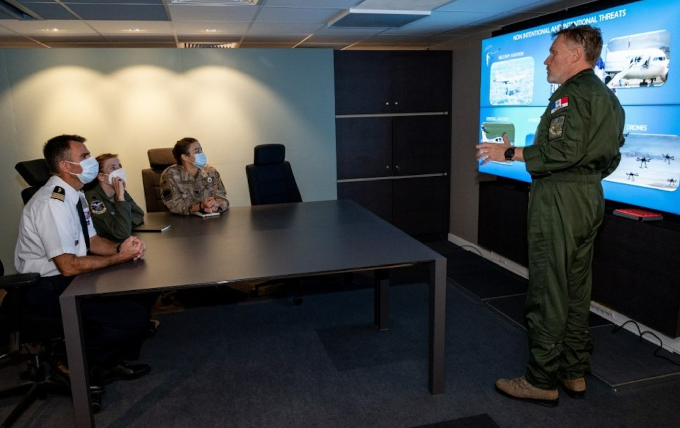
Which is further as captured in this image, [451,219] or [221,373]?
[451,219]

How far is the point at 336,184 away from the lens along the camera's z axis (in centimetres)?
585

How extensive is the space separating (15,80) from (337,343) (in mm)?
4024

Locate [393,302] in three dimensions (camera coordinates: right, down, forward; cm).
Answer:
(44, 74, 424)

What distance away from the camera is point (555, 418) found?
8.57 feet

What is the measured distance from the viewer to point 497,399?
279cm

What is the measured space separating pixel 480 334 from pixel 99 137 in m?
4.08

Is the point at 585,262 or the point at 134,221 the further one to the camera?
the point at 134,221

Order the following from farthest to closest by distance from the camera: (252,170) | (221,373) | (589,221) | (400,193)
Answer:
1. (400,193)
2. (252,170)
3. (221,373)
4. (589,221)

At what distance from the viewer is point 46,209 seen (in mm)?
2582

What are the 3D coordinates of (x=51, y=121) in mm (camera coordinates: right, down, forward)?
(-2837, -906, 4988)

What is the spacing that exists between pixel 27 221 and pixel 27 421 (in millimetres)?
1049

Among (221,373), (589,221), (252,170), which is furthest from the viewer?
(252,170)

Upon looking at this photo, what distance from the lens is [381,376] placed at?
10.0 feet

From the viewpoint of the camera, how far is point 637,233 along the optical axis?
3.29 m

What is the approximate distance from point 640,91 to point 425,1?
1.60 metres

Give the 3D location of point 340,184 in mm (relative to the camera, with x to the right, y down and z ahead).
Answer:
(6, -340, 5895)

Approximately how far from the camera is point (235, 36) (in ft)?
17.5

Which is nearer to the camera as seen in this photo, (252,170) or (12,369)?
(12,369)

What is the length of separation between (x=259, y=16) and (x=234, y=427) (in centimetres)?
321

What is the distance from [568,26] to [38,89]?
4.74m

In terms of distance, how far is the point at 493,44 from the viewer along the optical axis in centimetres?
468

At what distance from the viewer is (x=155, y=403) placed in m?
2.83
